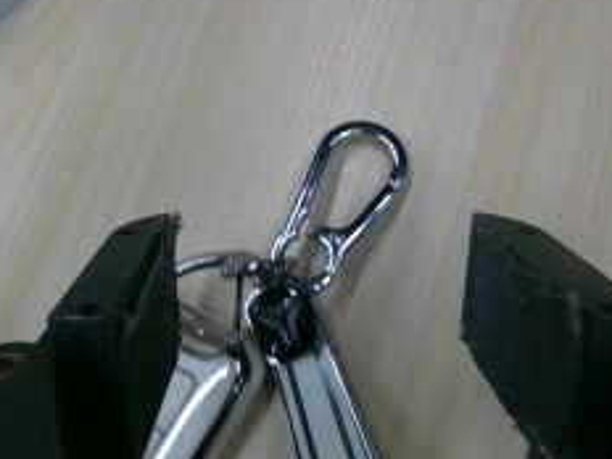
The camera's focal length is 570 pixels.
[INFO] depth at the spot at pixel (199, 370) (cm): 12.2
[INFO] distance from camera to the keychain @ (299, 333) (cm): 12.8
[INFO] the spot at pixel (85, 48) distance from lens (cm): 16.6
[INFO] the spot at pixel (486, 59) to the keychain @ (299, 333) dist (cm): 8.0
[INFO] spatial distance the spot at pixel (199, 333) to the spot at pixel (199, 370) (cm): 0.8
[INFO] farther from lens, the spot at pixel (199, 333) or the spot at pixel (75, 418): spot at pixel (199, 333)
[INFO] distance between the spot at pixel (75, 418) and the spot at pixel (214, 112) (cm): 9.9
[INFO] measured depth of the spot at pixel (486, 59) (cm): 14.1
